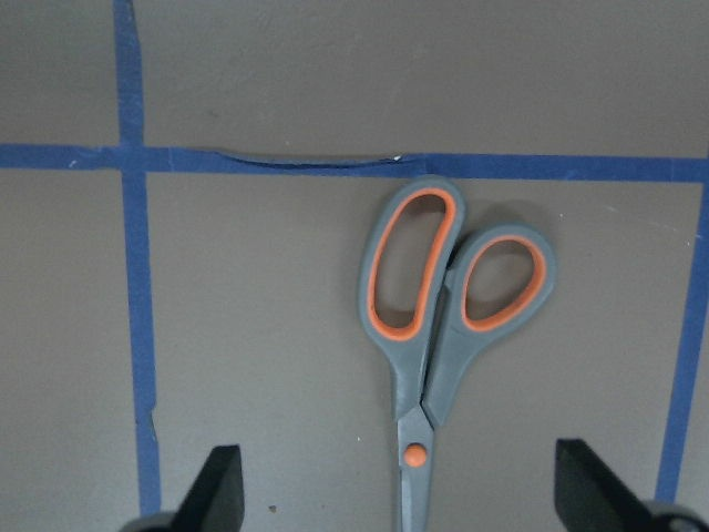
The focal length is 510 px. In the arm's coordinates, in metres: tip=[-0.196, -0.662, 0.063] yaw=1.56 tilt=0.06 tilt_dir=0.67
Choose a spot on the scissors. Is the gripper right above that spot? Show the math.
Scissors: at (429, 366)
Where the gripper would land: (379, 377)
Offset right in the image: about 0.021 m
Offset up in the image: about 0.006 m
Image right, in the arm's axes = (cos(yaw), sin(yaw)) = (cos(1.56), sin(1.56)) = (0.011, 1.000)
Image up, in the arm's axes = (-sin(yaw), cos(yaw)) = (-1.000, 0.011)
Move = offset right * image right + offset up * image up = 0.021 * (0.011, 1.000) + 0.006 * (-1.000, 0.011) = (-0.006, 0.021) m
Target = tip + move = (-0.196, -0.662) + (-0.006, 0.021) = (-0.202, -0.641) m
Length of the move = sqrt((-0.006)^2 + 0.021^2) = 0.022 m
Lined up (within 0.02 m)? 0.022 >= 0.02, so no
